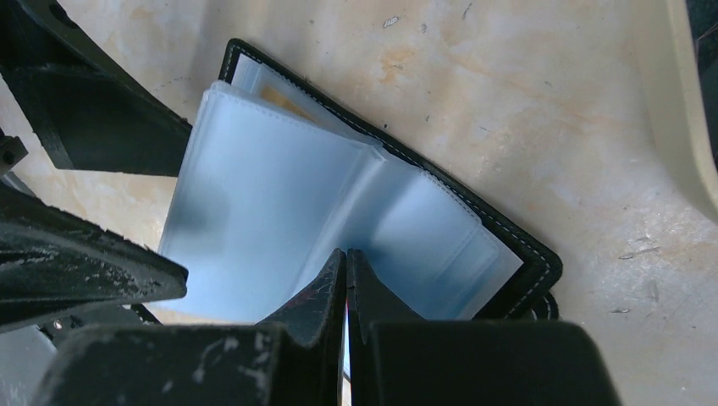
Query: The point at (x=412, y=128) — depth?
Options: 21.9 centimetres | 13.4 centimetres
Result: 13.4 centimetres
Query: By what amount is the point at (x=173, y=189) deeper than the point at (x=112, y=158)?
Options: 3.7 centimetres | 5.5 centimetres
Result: 5.5 centimetres
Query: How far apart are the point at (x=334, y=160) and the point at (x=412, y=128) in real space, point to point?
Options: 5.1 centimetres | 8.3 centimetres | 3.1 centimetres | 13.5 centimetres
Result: 3.1 centimetres
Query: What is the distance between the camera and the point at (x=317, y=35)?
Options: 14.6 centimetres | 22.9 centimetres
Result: 14.6 centimetres
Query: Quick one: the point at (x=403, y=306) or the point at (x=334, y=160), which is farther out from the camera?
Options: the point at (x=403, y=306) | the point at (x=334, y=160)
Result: the point at (x=334, y=160)
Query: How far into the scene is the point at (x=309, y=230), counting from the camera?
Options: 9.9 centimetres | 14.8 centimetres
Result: 14.8 centimetres
